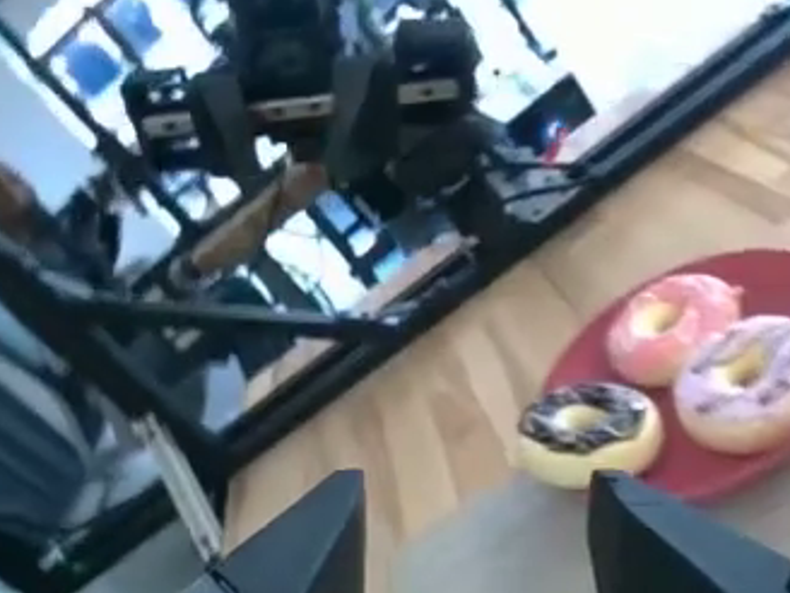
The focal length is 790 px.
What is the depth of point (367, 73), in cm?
39.1
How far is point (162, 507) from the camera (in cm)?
81.4
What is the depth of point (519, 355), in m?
0.623
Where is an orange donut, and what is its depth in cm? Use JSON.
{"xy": [687, 307], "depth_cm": 47.8}
